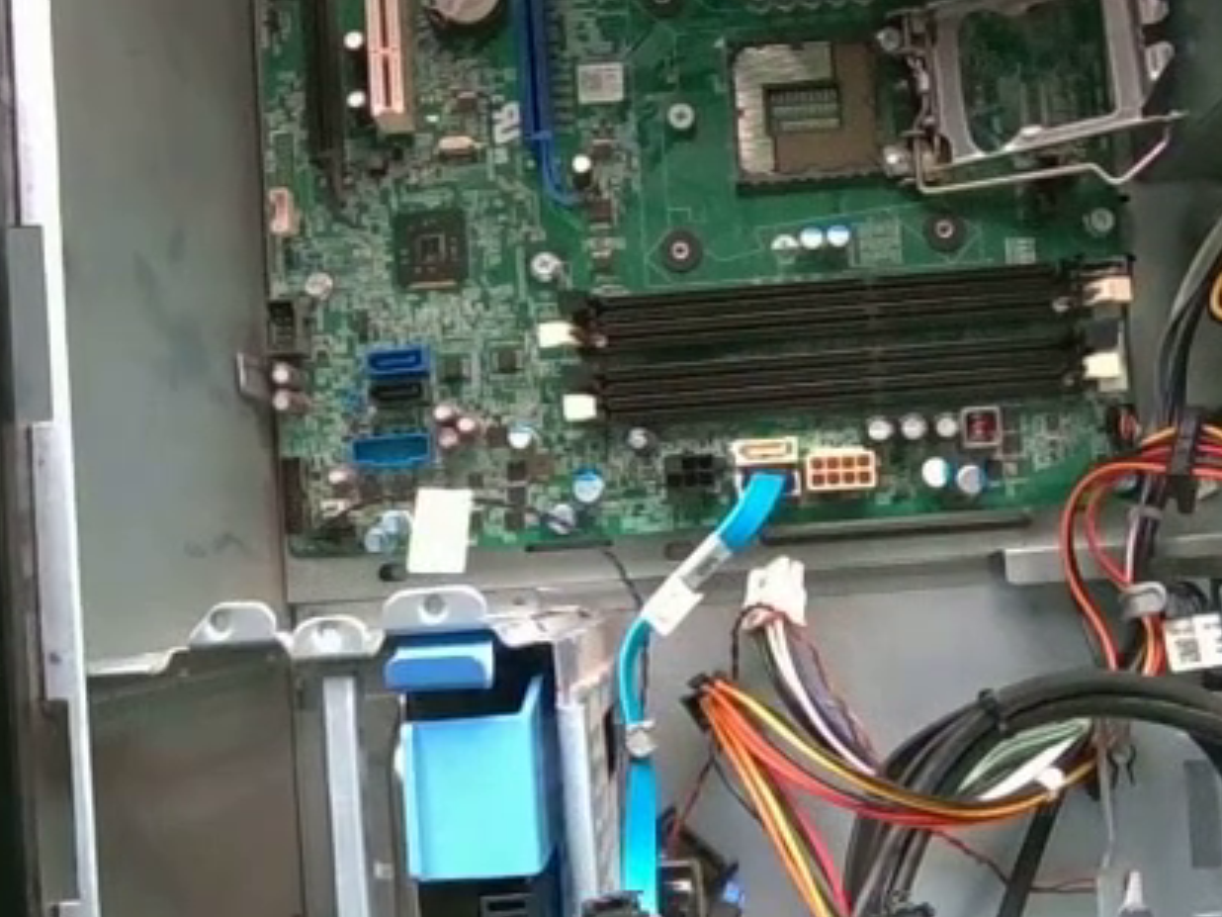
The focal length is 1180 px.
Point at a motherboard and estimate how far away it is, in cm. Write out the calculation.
Position in the image: (710, 132)
Endpoints: (268, 178), (1151, 152)
Size in the image = √((1151 - 268)² + (178 - 152)²) = 883 px
True size ≈ 25.0 cm
Distance = focal length · true size / size in the image = 1180 · 25.0 / 883 = 33.4 cm
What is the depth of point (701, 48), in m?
0.34
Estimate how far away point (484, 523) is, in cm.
33.6
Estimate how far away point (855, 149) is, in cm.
33.5
